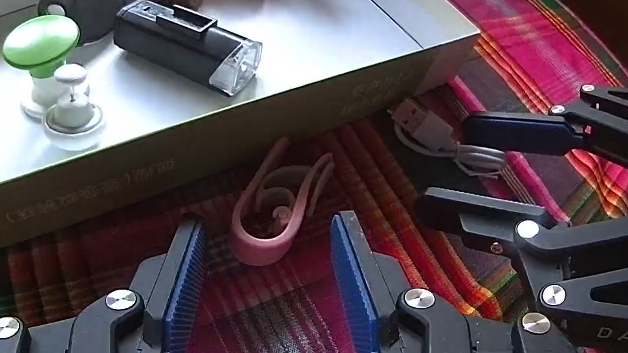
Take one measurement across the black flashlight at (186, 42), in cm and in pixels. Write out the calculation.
Real size ≈ 2.9 cm
Endpoints: (173, 72), (200, 13)
Apparent size = sqrt((200 - 173)^2 + (72 - 13)^2) = 65 px
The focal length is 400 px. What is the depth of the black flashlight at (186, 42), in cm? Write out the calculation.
Distance = focal length * real size / apparent size = 400 * 2.9 / 65 = 17.8 cm
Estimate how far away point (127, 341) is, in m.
0.07
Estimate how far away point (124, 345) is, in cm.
6.8
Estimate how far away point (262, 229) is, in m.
0.13
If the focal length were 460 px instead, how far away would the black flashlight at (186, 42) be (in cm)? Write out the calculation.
Distance = focal length * real size / apparent size = 460 * 2.9 / 65 = 20.5 cm
